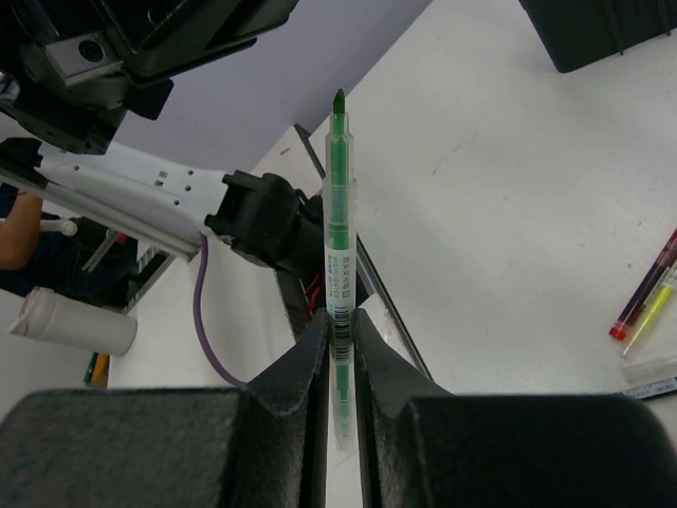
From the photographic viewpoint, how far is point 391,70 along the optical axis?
1.936ft

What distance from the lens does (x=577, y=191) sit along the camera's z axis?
13.42 inches

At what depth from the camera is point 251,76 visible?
2.066ft

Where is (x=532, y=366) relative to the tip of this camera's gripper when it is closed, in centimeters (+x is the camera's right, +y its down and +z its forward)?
(14.1, 6.2, 16.1)

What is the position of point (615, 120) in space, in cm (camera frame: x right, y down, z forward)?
(22.4, -11.7, 34.3)

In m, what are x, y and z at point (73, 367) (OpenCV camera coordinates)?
(-1.517, 0.595, 2.282)

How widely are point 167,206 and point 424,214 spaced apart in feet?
0.859

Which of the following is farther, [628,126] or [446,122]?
[446,122]

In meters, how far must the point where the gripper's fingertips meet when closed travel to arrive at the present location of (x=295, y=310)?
0.373

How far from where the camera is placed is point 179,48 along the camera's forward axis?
0.382 ft

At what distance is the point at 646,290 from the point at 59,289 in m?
1.755

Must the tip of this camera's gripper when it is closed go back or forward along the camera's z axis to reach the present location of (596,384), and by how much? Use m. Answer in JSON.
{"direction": "forward", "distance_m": 0.130}

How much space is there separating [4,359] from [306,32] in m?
2.279

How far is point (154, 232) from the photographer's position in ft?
2.380

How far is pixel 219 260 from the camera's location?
2.293ft

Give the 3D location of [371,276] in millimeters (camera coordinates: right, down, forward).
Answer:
(27, 18, 457)

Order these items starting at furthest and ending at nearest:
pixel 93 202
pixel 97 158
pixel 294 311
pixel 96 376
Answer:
1. pixel 96 376
2. pixel 93 202
3. pixel 294 311
4. pixel 97 158

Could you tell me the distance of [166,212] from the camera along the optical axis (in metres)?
0.422

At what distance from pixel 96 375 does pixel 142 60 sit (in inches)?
104.02

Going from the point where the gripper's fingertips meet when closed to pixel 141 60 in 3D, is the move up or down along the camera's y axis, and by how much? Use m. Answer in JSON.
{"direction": "up", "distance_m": 0.074}

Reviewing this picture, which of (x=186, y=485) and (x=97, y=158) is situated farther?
(x=97, y=158)

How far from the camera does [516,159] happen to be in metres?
0.393

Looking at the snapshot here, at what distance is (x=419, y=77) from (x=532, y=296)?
1.129 feet

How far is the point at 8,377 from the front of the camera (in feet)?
6.541

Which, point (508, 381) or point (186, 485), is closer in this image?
point (186, 485)

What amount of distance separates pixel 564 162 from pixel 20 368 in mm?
2559

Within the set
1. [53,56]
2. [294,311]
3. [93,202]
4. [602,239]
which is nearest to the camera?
[53,56]
